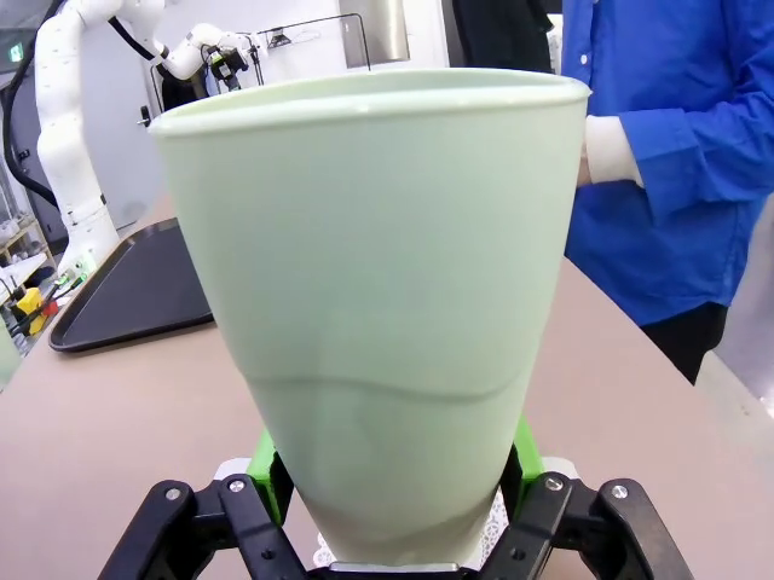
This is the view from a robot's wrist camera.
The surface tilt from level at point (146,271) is 1°.
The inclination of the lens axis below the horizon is 31°.
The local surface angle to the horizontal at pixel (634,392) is 0°.
